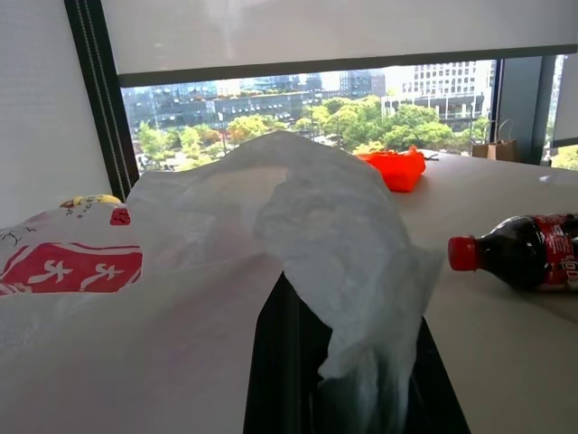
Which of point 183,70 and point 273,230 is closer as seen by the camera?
point 273,230

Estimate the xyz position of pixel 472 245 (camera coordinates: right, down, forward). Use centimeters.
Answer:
(15.5, 2.3, 30.1)

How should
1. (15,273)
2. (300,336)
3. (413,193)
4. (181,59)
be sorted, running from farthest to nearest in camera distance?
(181,59) > (413,193) > (15,273) > (300,336)

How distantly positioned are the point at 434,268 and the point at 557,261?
26.9 cm

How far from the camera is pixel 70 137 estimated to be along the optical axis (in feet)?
2.126

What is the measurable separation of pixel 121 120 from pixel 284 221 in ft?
2.446

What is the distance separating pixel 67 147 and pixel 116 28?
11.67 inches

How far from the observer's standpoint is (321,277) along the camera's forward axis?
6.8 cm

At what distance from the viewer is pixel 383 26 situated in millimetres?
939

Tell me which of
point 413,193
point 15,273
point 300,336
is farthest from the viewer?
point 413,193

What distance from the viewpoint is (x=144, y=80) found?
2.669 ft

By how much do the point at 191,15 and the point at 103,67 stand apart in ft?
0.785

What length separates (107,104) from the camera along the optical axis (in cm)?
69.7

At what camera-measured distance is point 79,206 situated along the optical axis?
0.197 m

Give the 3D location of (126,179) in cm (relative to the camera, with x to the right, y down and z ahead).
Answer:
(-33.1, -8.0, 72.3)

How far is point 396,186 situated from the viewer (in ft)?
2.032

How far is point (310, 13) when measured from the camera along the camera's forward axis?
872mm

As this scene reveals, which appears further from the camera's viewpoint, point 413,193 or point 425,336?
point 413,193

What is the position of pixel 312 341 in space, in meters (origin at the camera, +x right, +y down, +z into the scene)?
(0.004, 0.021, 0.062)

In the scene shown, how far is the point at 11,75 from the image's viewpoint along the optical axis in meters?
0.594

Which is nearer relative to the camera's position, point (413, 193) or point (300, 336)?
point (300, 336)

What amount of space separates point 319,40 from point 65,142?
635 millimetres

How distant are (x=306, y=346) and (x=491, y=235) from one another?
293mm
